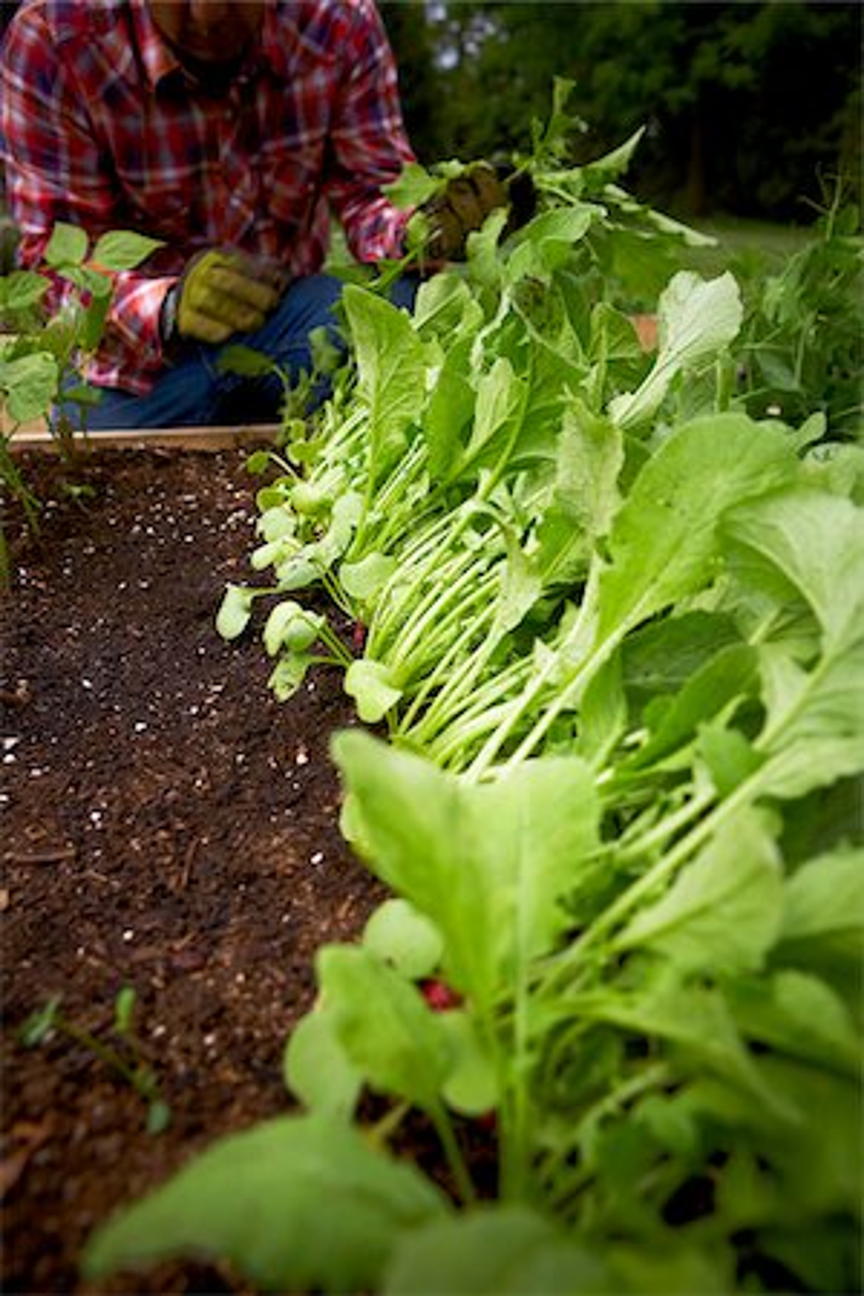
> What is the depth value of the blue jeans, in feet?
~5.4 feet
